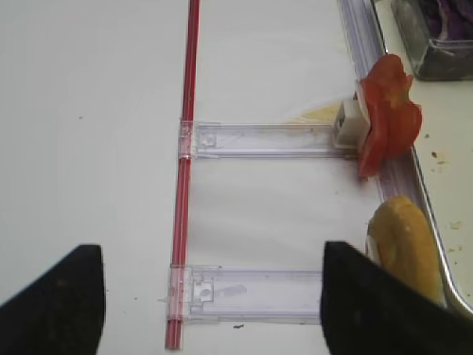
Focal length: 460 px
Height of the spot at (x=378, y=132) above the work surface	54 millimeters.
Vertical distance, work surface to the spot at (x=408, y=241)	93 millimeters.
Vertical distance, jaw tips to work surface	211 millimeters.
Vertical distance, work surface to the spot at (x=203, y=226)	0 millimeters.
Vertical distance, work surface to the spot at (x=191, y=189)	0 millimeters.
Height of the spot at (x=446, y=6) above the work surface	27 millimeters.
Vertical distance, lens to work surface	327 millimeters.
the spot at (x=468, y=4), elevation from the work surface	26 millimeters.
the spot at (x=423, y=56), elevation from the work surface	25 millimeters.
